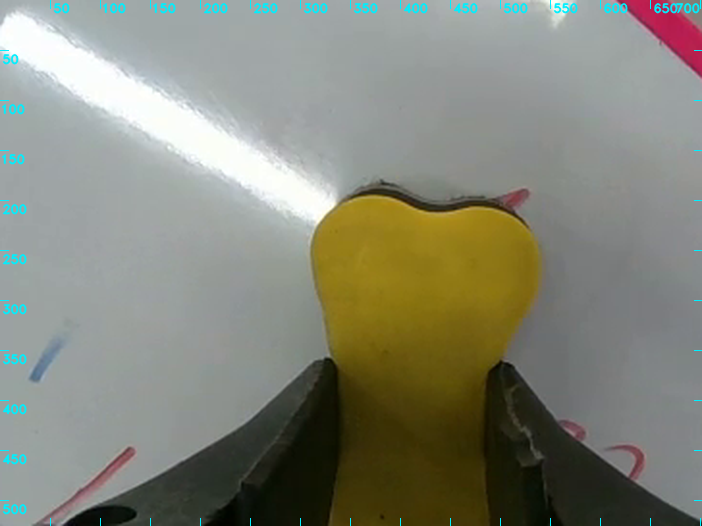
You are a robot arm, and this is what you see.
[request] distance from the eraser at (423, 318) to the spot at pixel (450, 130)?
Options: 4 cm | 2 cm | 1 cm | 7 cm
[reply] 4 cm
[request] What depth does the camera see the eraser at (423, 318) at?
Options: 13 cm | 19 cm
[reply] 13 cm
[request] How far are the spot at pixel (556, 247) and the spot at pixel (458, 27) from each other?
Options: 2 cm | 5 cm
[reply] 5 cm
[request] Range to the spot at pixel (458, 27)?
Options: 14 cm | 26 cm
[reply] 14 cm
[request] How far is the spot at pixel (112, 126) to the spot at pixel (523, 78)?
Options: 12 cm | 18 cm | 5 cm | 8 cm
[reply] 8 cm
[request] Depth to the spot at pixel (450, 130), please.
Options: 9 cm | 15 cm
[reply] 15 cm
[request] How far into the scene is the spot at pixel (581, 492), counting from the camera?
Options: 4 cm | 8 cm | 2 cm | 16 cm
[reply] 8 cm
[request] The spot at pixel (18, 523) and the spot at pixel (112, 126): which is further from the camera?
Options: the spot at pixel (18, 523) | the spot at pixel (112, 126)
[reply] the spot at pixel (18, 523)
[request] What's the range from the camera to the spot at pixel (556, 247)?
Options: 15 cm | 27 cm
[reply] 15 cm
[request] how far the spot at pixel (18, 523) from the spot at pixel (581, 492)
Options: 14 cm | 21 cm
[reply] 14 cm
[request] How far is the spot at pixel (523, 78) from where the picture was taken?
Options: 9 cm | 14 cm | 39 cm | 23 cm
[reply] 14 cm
